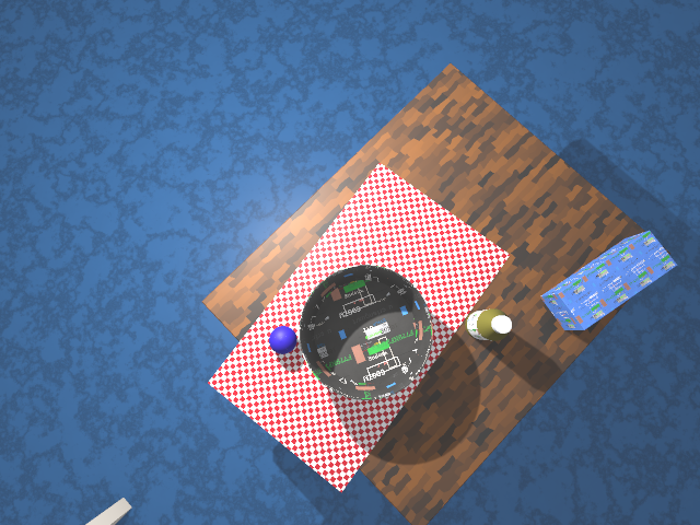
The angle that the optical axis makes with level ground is 81 deg.
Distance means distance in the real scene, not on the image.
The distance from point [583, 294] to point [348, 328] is 44.1 centimetres.
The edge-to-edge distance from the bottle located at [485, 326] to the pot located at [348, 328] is 8.4 centimetres.
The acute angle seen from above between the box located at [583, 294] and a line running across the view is 33 deg.
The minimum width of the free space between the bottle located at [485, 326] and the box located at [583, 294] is 10.8 centimetres.
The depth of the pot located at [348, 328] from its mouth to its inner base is 10.3 centimetres.
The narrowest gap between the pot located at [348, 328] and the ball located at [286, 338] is 2.2 centimetres.
